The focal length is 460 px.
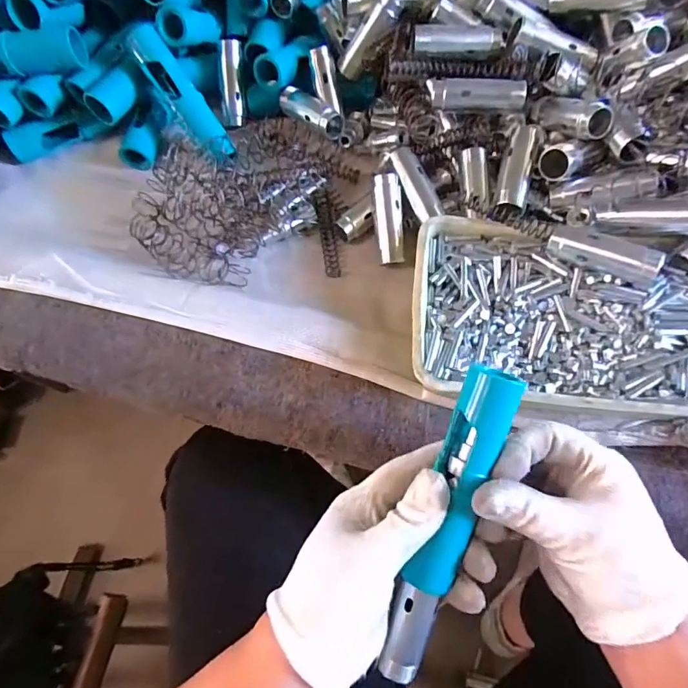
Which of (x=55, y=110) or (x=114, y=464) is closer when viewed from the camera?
(x=55, y=110)

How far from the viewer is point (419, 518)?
225 millimetres

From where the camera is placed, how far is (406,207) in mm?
368

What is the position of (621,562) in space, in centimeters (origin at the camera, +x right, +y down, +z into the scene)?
(12.6, 9.9, 21.0)

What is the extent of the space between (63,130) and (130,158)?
3.09 inches

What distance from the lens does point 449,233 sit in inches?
13.67

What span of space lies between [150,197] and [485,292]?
0.286m

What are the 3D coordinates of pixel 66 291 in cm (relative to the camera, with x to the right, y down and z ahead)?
(-21.0, -4.0, 35.2)

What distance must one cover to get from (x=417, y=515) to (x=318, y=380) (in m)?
0.138

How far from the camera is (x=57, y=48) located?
40.7cm

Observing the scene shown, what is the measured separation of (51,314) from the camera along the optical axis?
0.353 metres

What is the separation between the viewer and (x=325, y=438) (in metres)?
0.332

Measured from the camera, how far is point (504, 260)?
333mm

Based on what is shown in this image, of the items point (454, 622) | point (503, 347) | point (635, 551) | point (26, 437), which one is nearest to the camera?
point (635, 551)

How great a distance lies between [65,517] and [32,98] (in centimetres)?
98.8

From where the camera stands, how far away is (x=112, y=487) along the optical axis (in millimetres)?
1148

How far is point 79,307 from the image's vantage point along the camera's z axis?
0.349 m

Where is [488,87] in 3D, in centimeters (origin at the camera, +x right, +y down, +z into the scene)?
(10.9, -19.3, 34.2)

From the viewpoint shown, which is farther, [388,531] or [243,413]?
[243,413]

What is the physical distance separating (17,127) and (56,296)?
0.603 ft

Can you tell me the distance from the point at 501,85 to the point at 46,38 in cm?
38.4

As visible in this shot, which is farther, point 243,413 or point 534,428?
point 243,413

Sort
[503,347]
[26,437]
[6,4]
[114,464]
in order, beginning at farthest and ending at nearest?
[114,464], [26,437], [6,4], [503,347]
